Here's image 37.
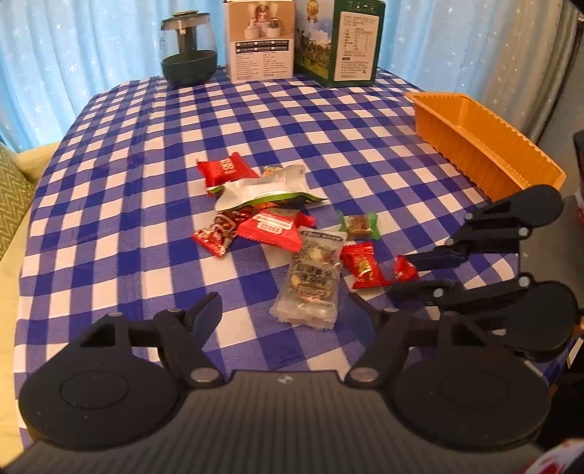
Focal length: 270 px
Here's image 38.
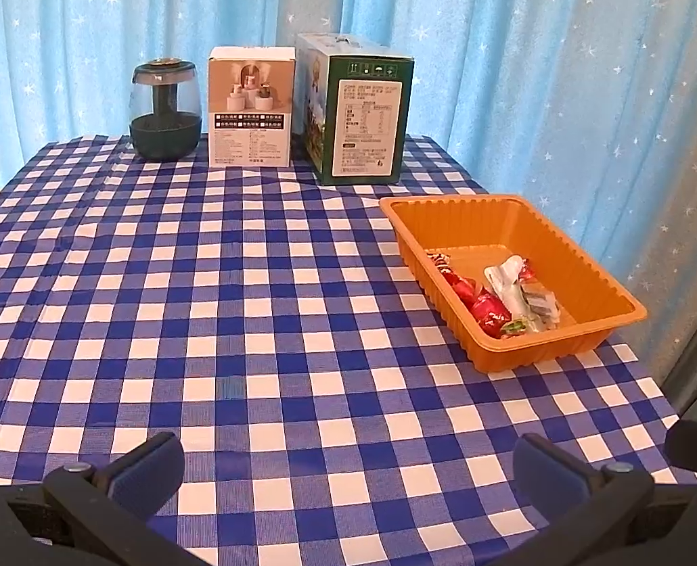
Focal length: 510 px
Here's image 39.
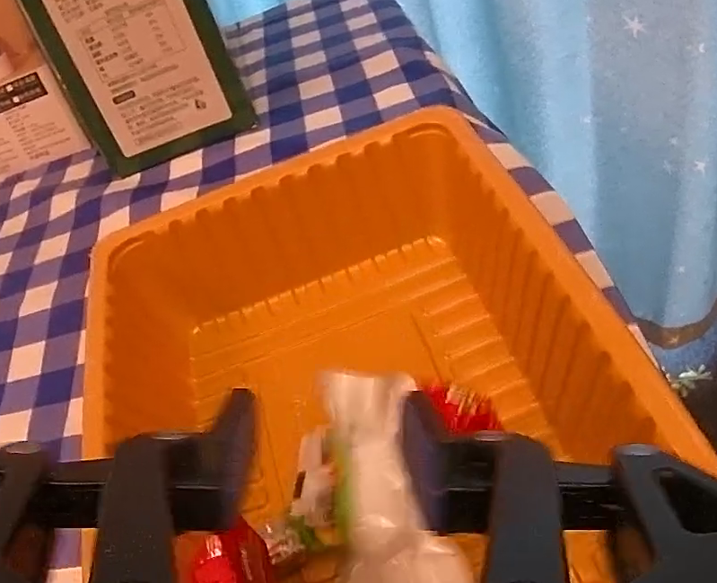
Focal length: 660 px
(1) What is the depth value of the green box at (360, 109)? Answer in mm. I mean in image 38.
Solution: roughly 691 millimeters
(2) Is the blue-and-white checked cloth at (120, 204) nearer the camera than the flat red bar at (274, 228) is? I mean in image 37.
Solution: no
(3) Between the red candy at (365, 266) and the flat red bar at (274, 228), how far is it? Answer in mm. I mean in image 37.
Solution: roughly 78 millimeters
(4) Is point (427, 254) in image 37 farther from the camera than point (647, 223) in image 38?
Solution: no
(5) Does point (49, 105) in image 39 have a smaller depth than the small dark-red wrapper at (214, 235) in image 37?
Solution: no
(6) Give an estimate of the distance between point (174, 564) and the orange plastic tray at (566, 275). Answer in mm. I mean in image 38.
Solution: roughly 570 millimeters
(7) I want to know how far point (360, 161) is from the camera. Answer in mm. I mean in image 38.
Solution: roughly 738 millimeters
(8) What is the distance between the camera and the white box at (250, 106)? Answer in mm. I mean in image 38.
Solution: roughly 734 millimeters
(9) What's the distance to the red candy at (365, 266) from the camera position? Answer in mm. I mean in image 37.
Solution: roughly 208 millimeters
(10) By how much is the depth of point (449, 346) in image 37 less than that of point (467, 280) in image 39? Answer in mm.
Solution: 281 millimeters
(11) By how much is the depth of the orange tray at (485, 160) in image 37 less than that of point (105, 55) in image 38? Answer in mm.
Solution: 694 millimeters
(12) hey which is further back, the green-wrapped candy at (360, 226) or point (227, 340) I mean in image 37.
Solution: the green-wrapped candy at (360, 226)
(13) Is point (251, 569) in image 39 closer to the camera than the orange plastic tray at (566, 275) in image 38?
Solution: yes
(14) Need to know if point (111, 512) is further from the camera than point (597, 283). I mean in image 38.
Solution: no
